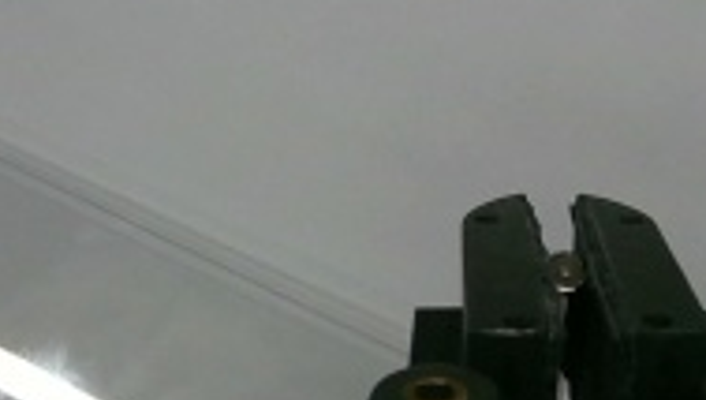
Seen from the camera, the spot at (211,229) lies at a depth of 17.9 cm.
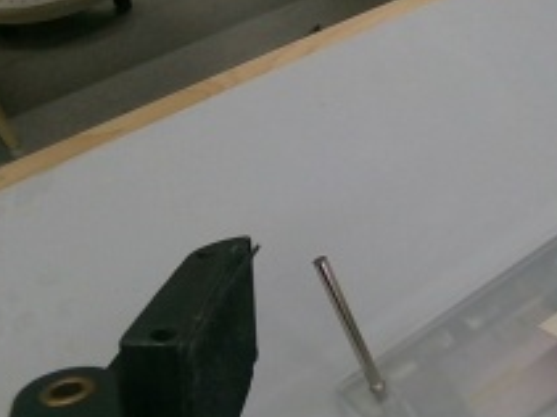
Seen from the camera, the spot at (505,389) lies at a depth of 23.5 cm.
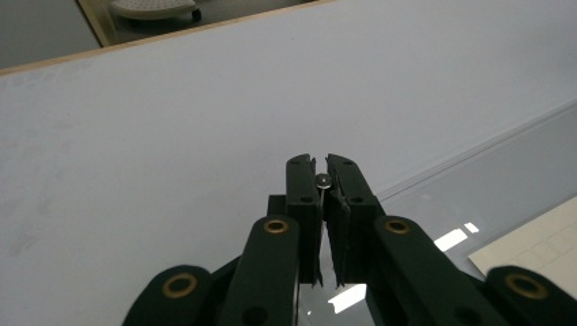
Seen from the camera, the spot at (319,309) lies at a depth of 12.5 cm.
